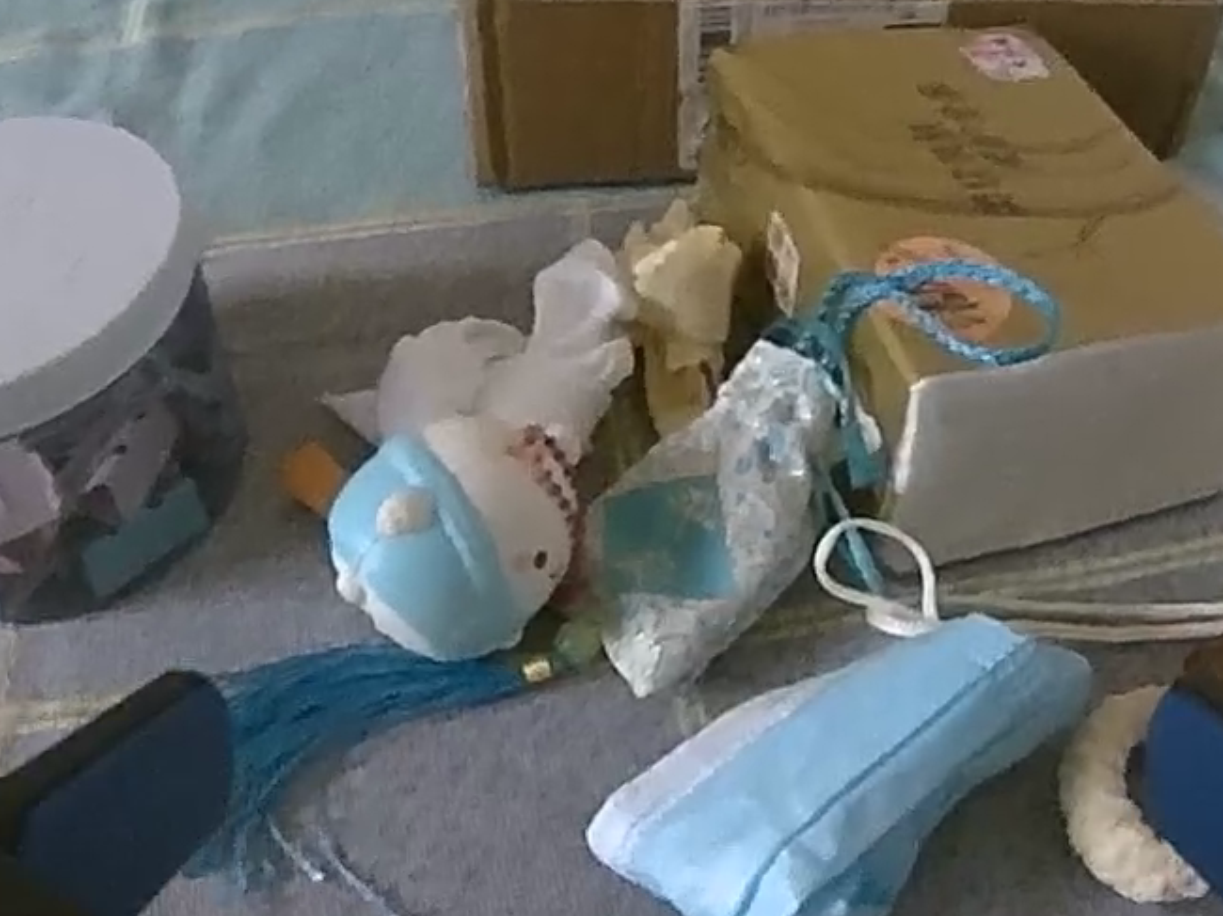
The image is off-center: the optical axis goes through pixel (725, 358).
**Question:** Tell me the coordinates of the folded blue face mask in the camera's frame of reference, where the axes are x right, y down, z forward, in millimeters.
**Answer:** (24, 71, 228)

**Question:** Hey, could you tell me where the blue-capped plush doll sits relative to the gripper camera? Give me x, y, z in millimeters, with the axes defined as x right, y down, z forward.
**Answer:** (-46, 32, 260)

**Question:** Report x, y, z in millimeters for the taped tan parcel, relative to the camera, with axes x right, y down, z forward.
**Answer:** (67, -21, 291)

